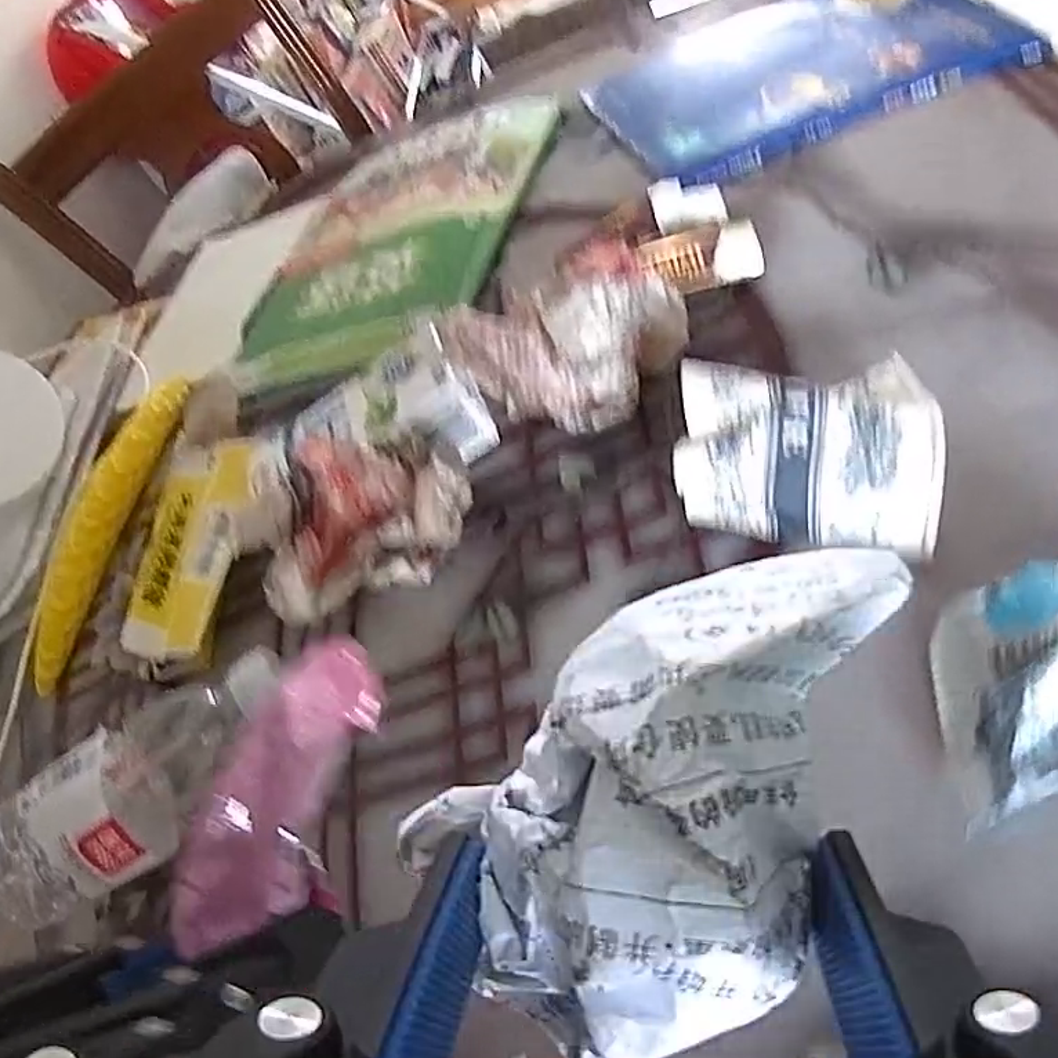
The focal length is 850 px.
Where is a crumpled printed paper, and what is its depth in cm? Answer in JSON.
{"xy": [698, 768], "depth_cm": 10.6}
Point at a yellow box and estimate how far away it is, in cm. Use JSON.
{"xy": [187, 547], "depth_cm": 36.8}
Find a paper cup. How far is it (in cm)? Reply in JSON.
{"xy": [808, 464], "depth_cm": 24.6}
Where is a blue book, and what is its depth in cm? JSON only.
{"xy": [808, 78], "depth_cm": 41.0}
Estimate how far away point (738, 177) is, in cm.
39.3
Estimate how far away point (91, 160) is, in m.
0.687
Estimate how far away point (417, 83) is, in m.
1.267
